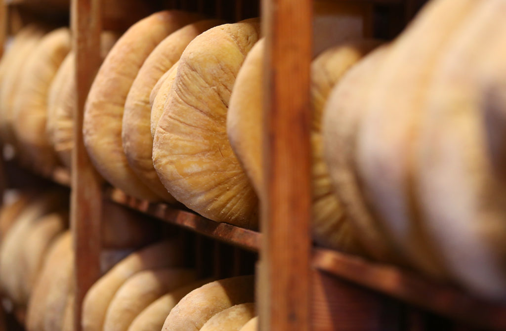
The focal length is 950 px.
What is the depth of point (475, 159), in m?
1.137
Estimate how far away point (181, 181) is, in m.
1.722
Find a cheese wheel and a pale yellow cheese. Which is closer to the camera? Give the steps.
Cheese wheel: pixel (344, 152), depth ≈ 128.9 cm
Pale yellow cheese: pixel (204, 127), depth ≈ 172.5 cm
Depths: 128.9 < 172.5
Answer: cheese wheel
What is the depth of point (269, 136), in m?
1.358
